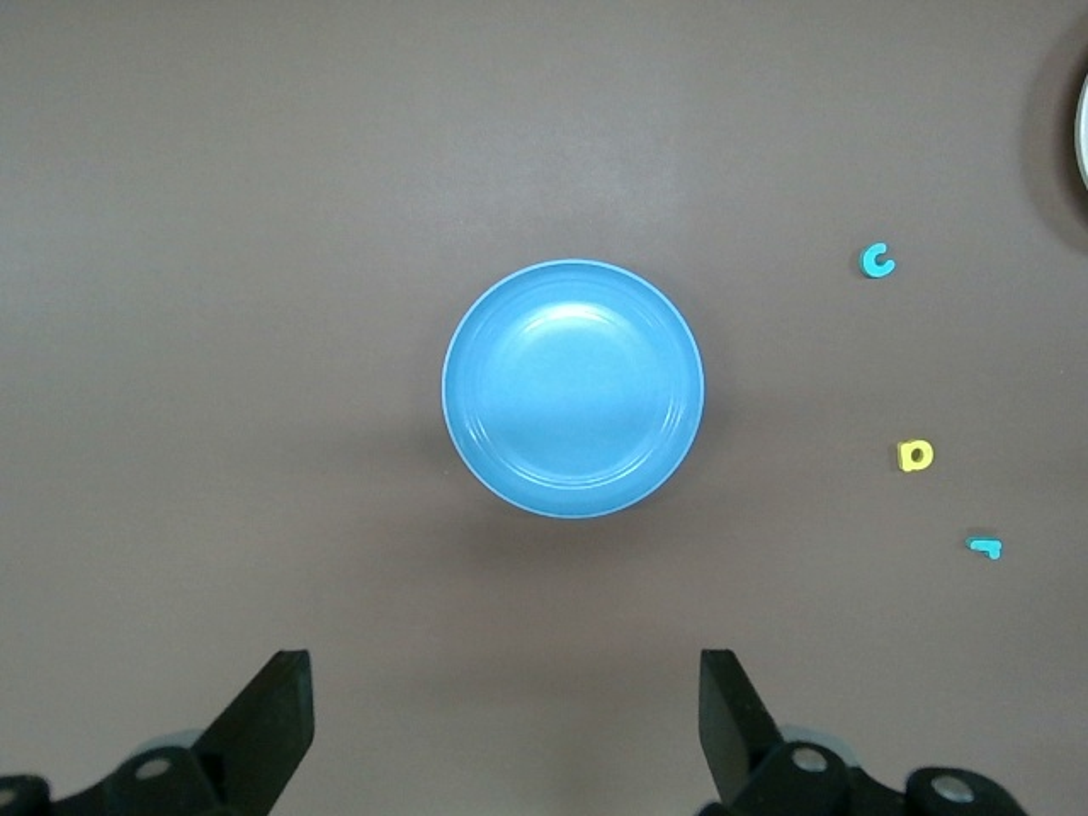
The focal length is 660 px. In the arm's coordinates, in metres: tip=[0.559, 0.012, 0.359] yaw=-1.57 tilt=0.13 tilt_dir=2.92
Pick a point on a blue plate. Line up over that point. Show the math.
Blue plate: at (572, 374)
Where the gripper would land: (548, 397)
Offset right in the picture ≈ 0.019 m
Offset up in the picture ≈ 0.018 m
Picture right, in the arm's axes = (cos(yaw), sin(yaw)) = (cos(-1.57), sin(-1.57)) = (0.001, -1.000)
Picture up, in the arm's axes = (-sin(yaw), cos(yaw)) = (1.000, 0.001)
Move = offset right × picture right + offset up × picture up = 0.019 × (0.001, -1.000) + 0.018 × (1.000, 0.001) = (0.018, -0.019) m
New position = tip + move = (0.559, 0.012) + (0.018, -0.019) = (0.577, -0.007) m
Distance to move = √(0.018² + (-0.019)²) = 0.026 m
Lined up to begin with (within 0.02 m)? 0.026 ≥ 0.02, so no
